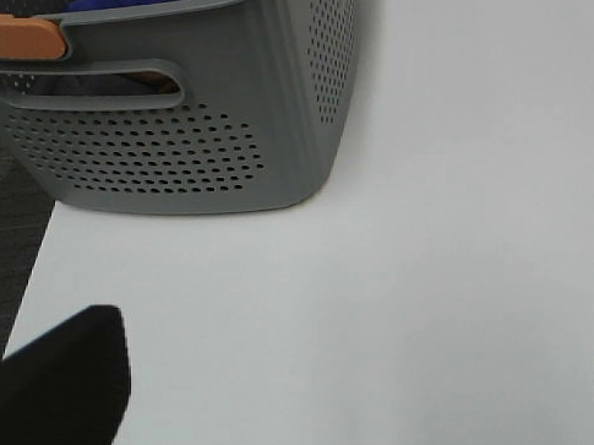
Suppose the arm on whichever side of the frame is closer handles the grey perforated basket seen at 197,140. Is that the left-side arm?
yes
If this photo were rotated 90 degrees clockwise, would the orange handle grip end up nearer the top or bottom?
top
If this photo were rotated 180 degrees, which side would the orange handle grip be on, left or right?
right
